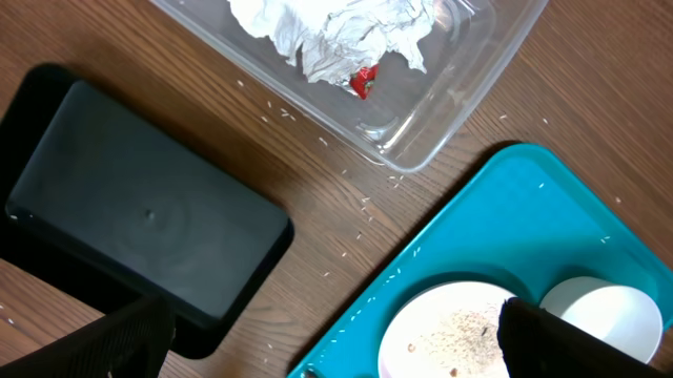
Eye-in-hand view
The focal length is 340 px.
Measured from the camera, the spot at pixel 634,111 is 0.362 meters away.
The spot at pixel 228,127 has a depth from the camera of 0.345 meters.
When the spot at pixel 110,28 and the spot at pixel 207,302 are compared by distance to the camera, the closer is the spot at pixel 110,28.
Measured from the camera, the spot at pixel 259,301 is 0.382 meters away.
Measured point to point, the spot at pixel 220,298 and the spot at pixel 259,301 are 0.042 meters apart.
